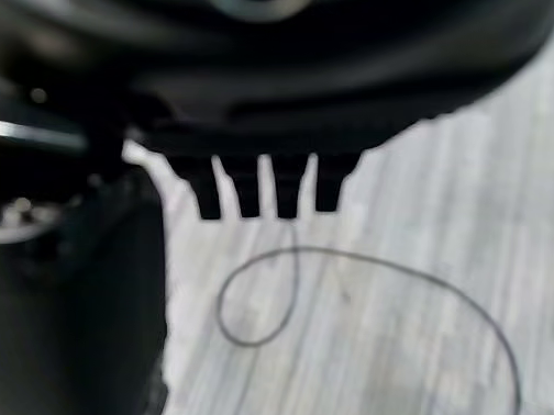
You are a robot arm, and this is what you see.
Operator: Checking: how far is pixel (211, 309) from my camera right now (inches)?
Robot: 27.8 inches
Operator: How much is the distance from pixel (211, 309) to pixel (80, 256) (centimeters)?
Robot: 67.2 centimeters
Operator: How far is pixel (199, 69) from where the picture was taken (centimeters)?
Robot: 5.4 centimeters
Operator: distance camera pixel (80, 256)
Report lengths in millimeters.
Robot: 75 millimeters
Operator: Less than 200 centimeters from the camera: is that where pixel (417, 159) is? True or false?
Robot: true
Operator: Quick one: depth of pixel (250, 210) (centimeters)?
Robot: 14.3 centimeters
